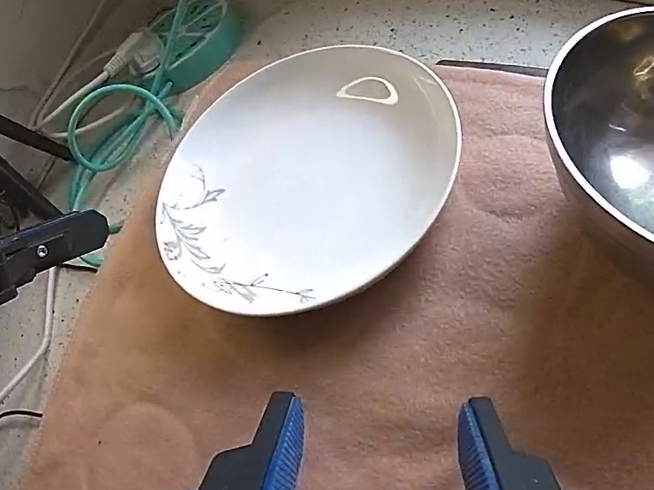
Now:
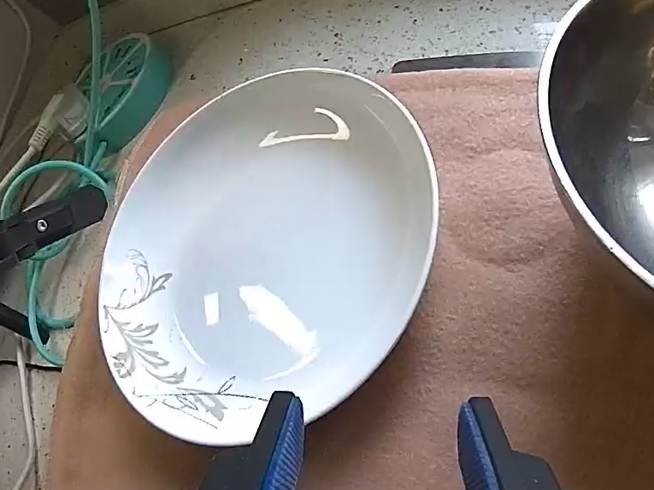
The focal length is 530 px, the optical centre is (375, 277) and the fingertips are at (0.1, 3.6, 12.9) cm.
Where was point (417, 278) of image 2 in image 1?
[430, 215]
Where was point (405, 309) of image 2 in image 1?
[417, 235]
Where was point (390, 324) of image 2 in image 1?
[406, 240]
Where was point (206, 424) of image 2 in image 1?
[238, 303]
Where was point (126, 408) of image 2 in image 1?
[166, 285]
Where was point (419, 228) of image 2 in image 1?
[440, 179]
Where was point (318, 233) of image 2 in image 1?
[356, 173]
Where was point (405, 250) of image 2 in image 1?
[426, 193]
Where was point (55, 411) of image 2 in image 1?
[86, 298]
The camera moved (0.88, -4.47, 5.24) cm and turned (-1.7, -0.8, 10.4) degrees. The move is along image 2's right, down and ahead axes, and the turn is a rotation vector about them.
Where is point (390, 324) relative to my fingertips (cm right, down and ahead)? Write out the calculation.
Same point in image 1: (406, 240)
Lens distortion: small
Without the rotation = (406, 240) rotated by (1.7, 0.8, -10.4) degrees = (405, 219)
Shift in y = 219 - 324 = -105 px
Pixels from centre = 219 - 277 = -58 px
Depth = (focal length × move down - pixels from centre × move ahead) / shift = (530 × (-4.47) - (-58) × 5.24) / (-105) = (-2369.1 - (-303.92)) / (-105) = -2065.18 / (-105) = 19.7 cm
Right of the camera = (x - centre x) × depth / focal length = (390 - 375) × 19.7 / 530 = 0.6 cm
Down from the camera = (y - centre y) × depth / focal length = (324 - 277) × 19.7 / 530 = 1.7 cm
Offset = (right, down, depth) - fingertips = (0.6, 1.7, 19.7) - (0.1, 3.6, 12.9) = (0.5, -1.9, 6.8) cm
If I closed now, would that point be between the fingertips? no
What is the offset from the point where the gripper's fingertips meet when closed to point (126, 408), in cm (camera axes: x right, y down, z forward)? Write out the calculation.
Same point in image 1: (166, 285)
Lens distortion: too large to triangulate
Estimated depth ≈ 25.5 cm
Right of the camera ≈ -13.3 cm
Down from the camera ≈ 7.0 cm
Offset = (right, down, depth) - fingertips = (-13.3, 7.0, 25.5) - (0.1, 3.6, 12.9) = (-13.4, 3.4, 12.6) cm
If I closed now, would that point be between the fingertips? no
